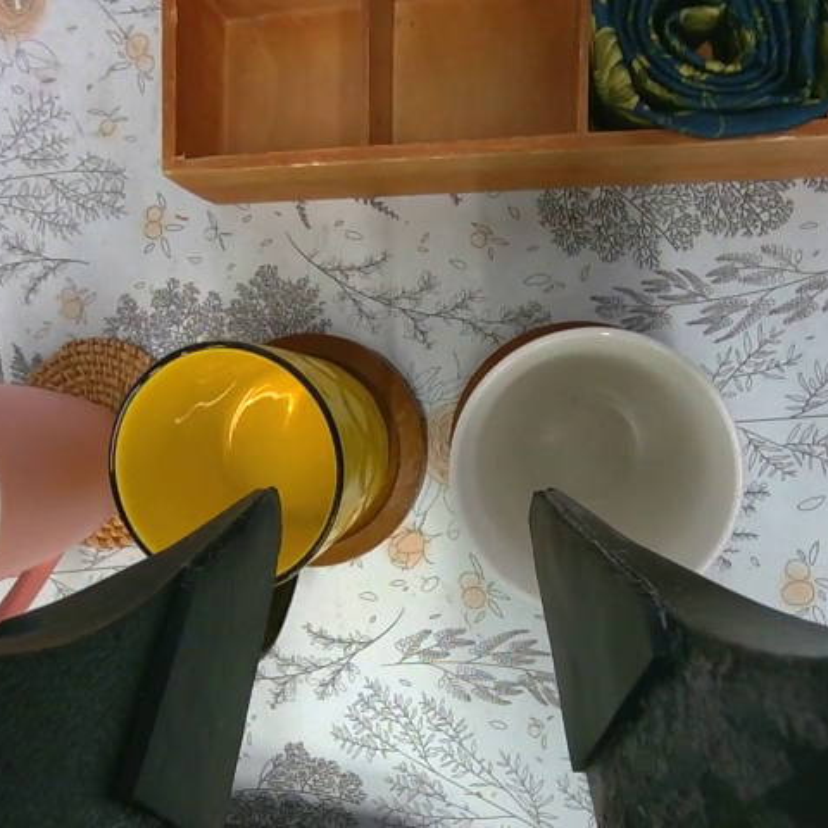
Prompt: how far till the fingertips are even with the yellow mug
Measure in m.
Response: 0.118 metres

Prompt: Do we move right or left to line up with the yellow mug?
Response: left

